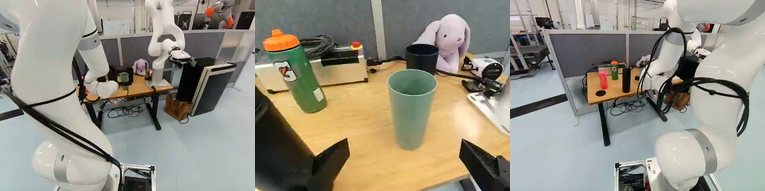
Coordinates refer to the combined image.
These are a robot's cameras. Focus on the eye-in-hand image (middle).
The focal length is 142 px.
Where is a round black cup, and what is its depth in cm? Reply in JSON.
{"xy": [421, 60], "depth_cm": 34.3}
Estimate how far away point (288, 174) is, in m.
0.161
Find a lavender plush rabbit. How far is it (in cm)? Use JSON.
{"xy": [452, 37], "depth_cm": 50.2}
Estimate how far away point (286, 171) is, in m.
0.157
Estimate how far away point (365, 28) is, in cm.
60.1
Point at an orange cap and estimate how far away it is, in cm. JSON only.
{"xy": [281, 41], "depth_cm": 29.2}
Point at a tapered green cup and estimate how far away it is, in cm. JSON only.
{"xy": [411, 121], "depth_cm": 25.7}
